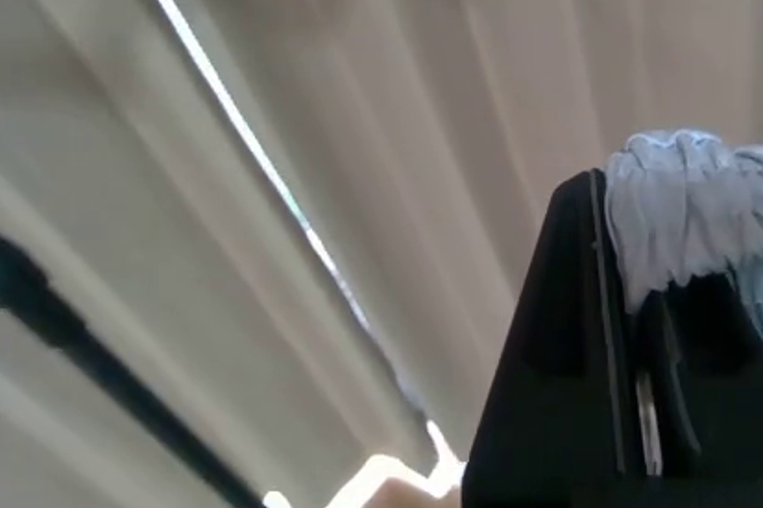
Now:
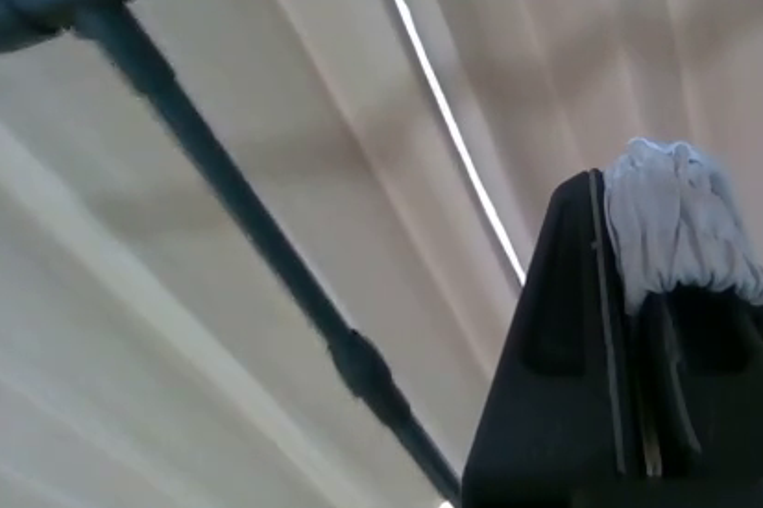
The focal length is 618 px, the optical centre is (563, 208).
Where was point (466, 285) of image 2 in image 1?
[240, 229]
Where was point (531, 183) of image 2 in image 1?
[294, 109]
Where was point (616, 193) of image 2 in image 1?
on the gripper
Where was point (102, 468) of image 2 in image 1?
out of view
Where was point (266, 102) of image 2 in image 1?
out of view
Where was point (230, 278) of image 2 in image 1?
out of view
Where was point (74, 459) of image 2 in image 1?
out of view
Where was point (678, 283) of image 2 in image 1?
on the gripper
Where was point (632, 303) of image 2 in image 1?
on the gripper
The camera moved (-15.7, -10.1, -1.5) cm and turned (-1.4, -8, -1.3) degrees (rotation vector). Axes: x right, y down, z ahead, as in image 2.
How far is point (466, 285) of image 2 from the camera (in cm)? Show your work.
Same point in image 1: (240, 229)
Lens distortion: small
Without the rotation = (240, 229) rotated by (1.4, 8, 1.3) degrees = (343, 207)
Shift in x = 343 - 466 = -123 px
Pixels from centre = 343 - 563 = -220 px
Depth = (focal length * move right - pixels from centre * move ahead) / shift = (618 * (-15.7) - (-220) * (-1.5)) / (-123) = (-9702.6 - 330) / (-123) = -10032.6 / (-123) = 81.6 cm
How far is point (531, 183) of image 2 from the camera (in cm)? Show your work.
Same point in image 1: (294, 109)
Lens distortion: small
Without the rotation = (294, 109) rotated by (1.4, 8, 1.3) degrees = (393, 94)
Shift in x = 393 - 531 = -138 px
Pixels from centre = 393 - 563 = -170 px
Depth = (focal length * move right - pixels from centre * move ahead) / shift = (618 * (-15.7) - (-170) * (-1.5)) / (-138) = (-9702.6 - 255) / (-138) = -9957.6 / (-138) = 72.2 cm
